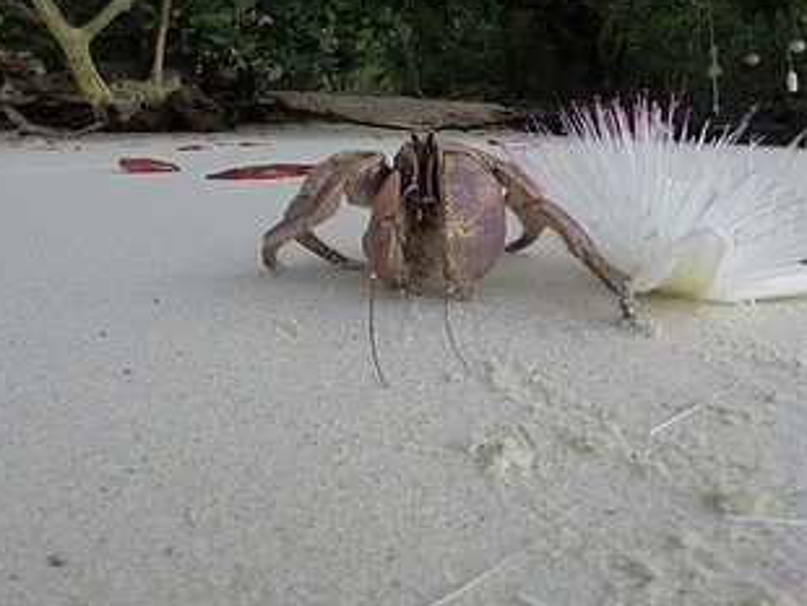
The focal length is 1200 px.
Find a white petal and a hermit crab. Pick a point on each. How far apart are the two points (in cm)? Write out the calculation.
White petal: pixel (787, 284), depth: about 34.1 cm
Hermit crab: pixel (433, 217), depth: about 34.1 cm
Offset across the image: about 10.2 cm
Depth offset = 34.1 - 34.1 = 0.0 cm
Distance = sqrt(offset across the image^2 + depth offset^2) = sqrt(10.2^2 + 0.0^2) = 10.2 cm
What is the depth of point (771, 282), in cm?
34.0
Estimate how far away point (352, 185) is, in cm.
35.5
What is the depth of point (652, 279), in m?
0.335
